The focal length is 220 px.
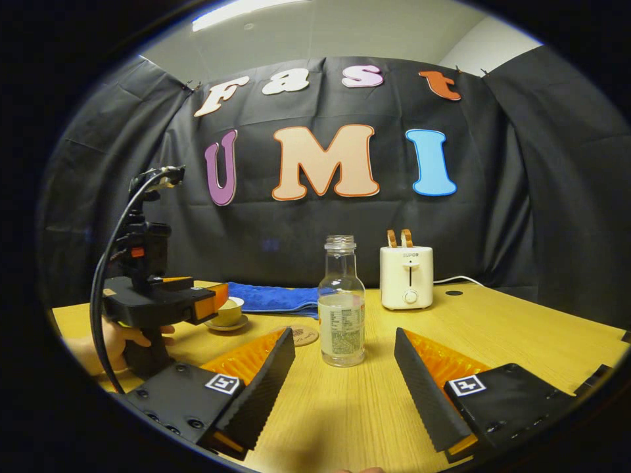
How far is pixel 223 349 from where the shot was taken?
286 millimetres

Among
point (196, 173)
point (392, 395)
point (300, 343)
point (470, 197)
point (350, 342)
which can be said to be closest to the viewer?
point (392, 395)

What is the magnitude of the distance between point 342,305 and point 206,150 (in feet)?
3.15

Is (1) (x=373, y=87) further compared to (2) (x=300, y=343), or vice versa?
(1) (x=373, y=87)

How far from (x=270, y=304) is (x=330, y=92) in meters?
0.97

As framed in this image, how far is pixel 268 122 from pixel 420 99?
67.7cm

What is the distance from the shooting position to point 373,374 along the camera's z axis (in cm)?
21.3

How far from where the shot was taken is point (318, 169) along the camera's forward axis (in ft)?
2.37

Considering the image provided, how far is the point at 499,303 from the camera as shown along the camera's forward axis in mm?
361

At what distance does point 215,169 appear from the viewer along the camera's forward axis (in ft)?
2.60

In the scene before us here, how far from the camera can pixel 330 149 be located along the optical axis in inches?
28.20

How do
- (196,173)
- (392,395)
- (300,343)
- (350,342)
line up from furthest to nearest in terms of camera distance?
(196,173) > (300,343) > (350,342) > (392,395)

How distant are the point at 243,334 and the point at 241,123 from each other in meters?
0.92

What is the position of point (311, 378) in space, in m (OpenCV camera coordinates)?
(-0.015, 0.211, 0.217)

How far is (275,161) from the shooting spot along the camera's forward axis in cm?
74.9

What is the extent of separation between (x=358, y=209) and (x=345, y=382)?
23.87 inches

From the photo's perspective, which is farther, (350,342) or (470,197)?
(470,197)

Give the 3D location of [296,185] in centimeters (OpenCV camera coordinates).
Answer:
(-7.4, -20.8, 73.8)

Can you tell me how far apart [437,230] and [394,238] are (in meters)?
0.24

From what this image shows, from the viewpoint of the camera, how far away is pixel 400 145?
673 mm

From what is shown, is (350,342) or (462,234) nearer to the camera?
(350,342)

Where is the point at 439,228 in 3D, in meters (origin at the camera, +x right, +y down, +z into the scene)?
(0.433, -0.036, 0.644)

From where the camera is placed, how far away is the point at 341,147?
70.9cm
